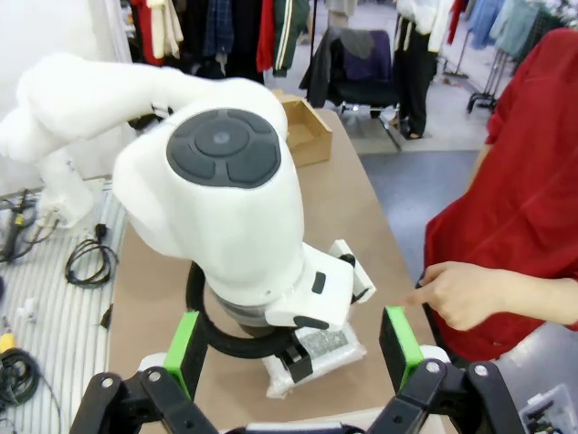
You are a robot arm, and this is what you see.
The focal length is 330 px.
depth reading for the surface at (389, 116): 262 cm
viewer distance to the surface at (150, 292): 60 cm
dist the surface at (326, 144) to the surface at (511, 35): 246 cm
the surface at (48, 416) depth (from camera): 51 cm
